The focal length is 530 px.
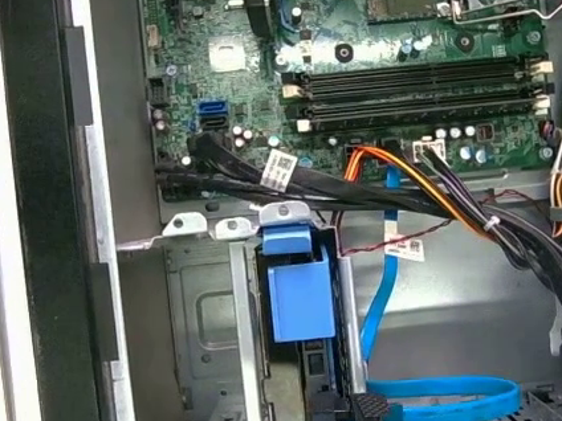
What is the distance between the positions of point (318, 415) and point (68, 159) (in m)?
0.108

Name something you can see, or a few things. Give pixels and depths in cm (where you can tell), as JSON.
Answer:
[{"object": "blue flat cable", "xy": [459, 413]}, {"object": "ridged blue latch", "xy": [293, 297], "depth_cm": 18.0}]

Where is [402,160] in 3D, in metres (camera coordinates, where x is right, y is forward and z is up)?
(0.064, 0.273, 0.026)

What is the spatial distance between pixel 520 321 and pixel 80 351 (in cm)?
27.6

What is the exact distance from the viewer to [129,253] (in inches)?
7.33

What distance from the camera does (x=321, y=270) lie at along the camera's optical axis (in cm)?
18.0

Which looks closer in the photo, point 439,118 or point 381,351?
point 439,118

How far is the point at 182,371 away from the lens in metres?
0.332

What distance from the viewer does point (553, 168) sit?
0.307 meters

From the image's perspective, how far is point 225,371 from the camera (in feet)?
1.095

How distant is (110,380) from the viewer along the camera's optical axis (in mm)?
171

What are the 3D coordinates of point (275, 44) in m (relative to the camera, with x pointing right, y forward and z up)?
(-0.003, 0.321, 0.101)

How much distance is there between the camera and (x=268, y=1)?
0.261 meters

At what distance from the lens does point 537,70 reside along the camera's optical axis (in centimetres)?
30.0

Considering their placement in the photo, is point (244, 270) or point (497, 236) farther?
point (497, 236)

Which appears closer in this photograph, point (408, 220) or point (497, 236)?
point (497, 236)

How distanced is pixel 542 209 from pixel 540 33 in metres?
0.109

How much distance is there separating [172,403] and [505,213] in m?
0.213
